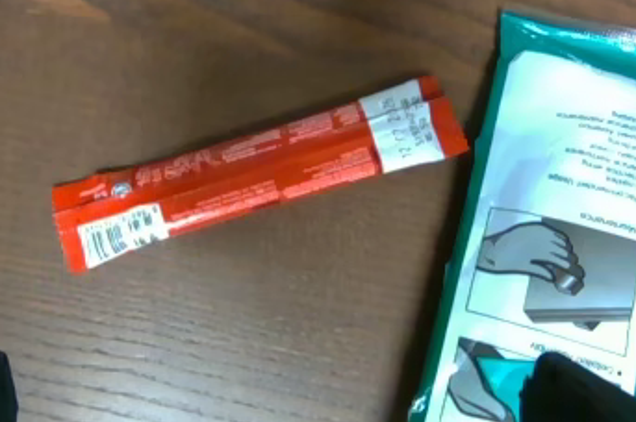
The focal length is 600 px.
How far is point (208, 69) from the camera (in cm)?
24.0
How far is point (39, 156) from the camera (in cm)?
23.5
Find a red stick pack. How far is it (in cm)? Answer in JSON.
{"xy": [394, 132], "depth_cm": 22.9}
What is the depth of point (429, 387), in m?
0.206
